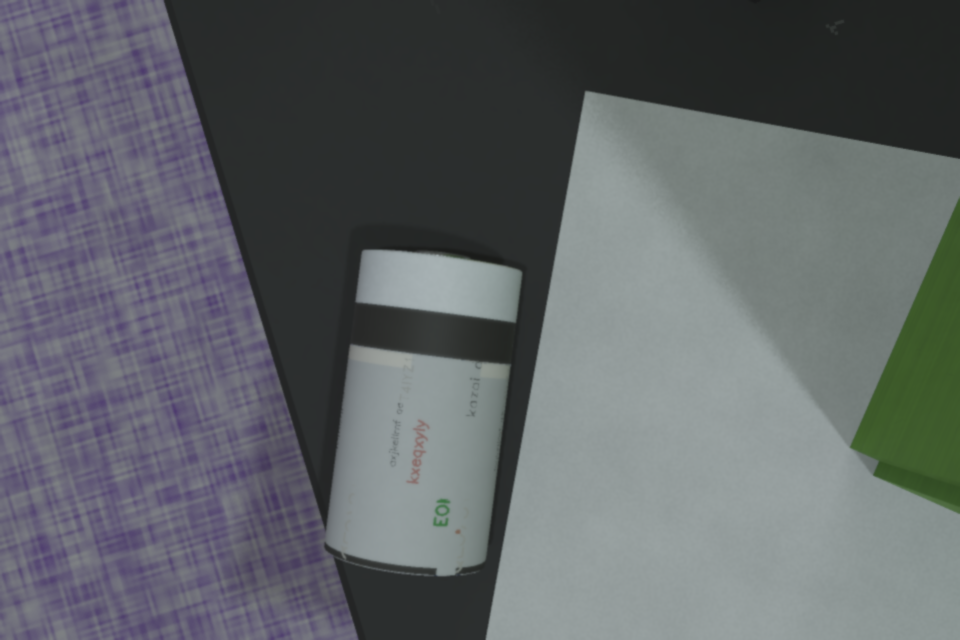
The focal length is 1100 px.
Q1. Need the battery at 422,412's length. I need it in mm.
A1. 61 mm

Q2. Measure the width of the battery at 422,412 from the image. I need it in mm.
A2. 32 mm

